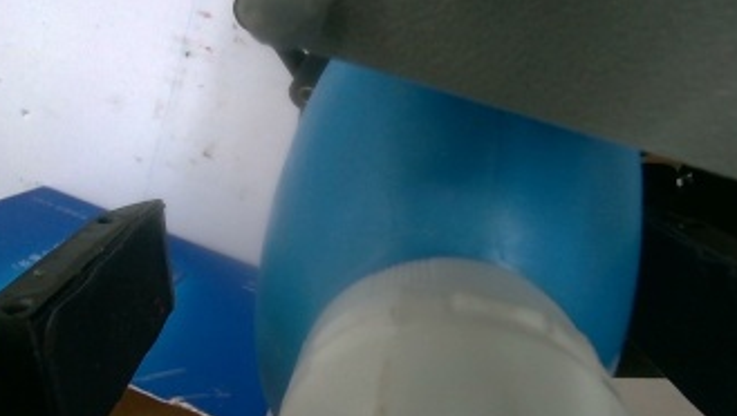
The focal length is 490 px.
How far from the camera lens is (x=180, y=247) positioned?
0.378 meters

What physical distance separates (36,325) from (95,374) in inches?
0.68

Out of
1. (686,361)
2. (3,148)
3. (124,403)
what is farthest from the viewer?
(3,148)

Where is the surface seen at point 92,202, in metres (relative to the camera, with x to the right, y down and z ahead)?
(-0.229, -0.005, 0.389)

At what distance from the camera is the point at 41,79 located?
0.362 metres

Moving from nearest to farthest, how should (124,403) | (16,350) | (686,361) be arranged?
(16,350) < (686,361) < (124,403)

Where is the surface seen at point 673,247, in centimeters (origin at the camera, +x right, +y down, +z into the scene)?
(4.9, 0.6, 8.1)

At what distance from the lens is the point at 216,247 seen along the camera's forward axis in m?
0.393

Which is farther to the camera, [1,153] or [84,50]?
[1,153]

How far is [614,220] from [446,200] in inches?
1.13

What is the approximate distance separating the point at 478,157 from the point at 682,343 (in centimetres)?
4.8

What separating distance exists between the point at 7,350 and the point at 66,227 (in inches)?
13.13

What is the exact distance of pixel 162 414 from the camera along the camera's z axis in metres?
0.341

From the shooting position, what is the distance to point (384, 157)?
69mm

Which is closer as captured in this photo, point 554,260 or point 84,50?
point 554,260

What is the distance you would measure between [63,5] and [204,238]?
20.7 centimetres

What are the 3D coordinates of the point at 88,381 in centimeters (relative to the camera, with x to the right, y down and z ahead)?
(-4.2, 2.6, 7.2)

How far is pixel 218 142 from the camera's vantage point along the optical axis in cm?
36.8

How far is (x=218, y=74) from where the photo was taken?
0.353m

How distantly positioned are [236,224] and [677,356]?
34.2 centimetres

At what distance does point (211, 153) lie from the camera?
1.216 ft

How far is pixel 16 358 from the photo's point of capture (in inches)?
2.37

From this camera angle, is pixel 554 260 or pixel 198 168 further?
pixel 198 168
